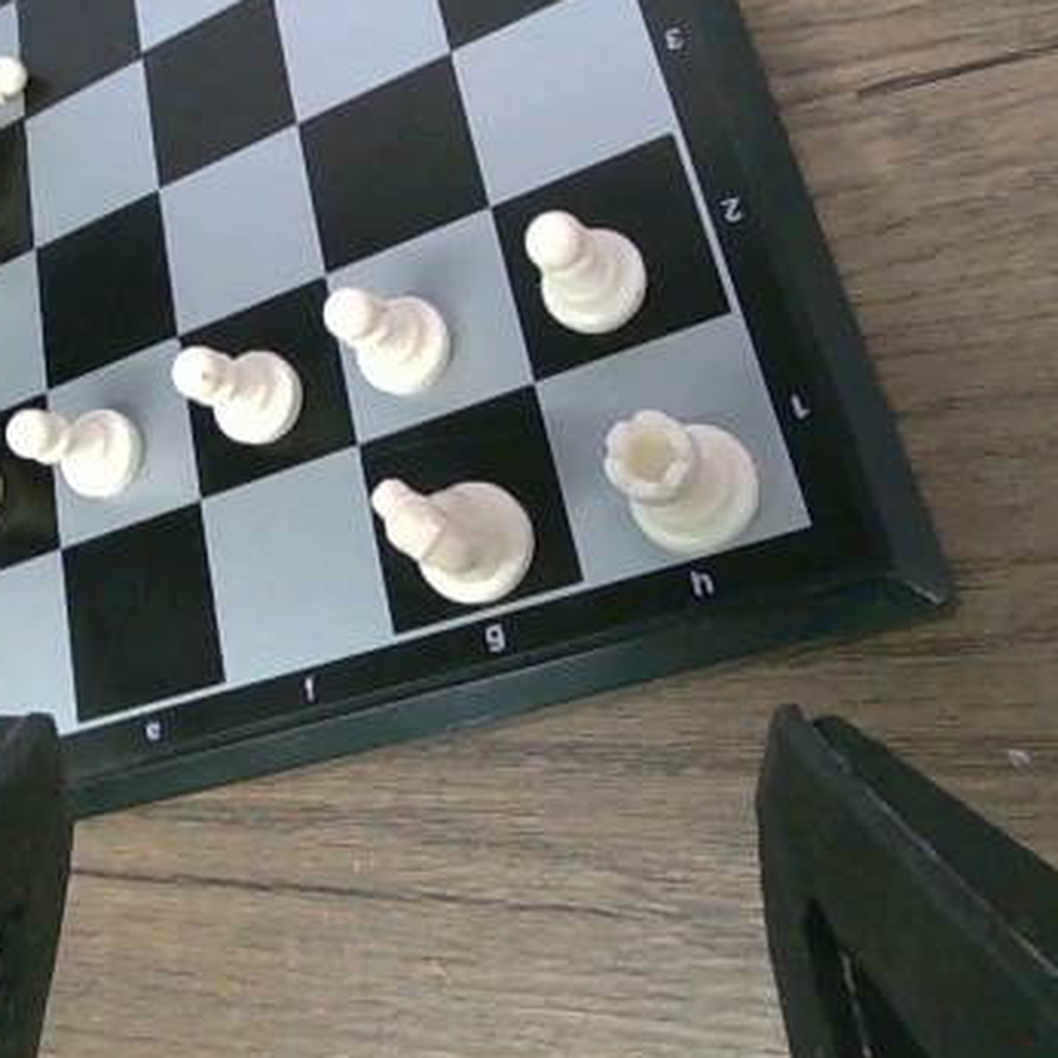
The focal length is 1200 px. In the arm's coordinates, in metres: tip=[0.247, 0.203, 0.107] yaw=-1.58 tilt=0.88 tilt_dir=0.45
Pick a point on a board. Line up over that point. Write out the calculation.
Board: at (408, 10)
Where the gripper would land: (711, 781)
Offset right in the picture ≈ -0.039 m
Offset up in the picture ≈ 0.131 m
Picture right, in the arm's axes = (cos(yaw), sin(yaw)) = (cos(-1.58), sin(-1.58)) = (-0.009, -1.000)
Picture up, in the arm's axes = (-sin(yaw), cos(yaw)) = (1.000, -0.009)
Move = offset right · picture right + offset up · picture up = -0.039 · (-0.009, -1.000) + 0.131 · (1.000, -0.009) = (0.131, 0.038) m
New position = tip + move = (0.247, 0.203) + (0.131, 0.038) = (0.378, 0.241) m
Length of the move = √(0.131² + 0.038²) = 0.136 m
Lined up already (within 0.02 m)? 0.136 ≥ 0.02, so no
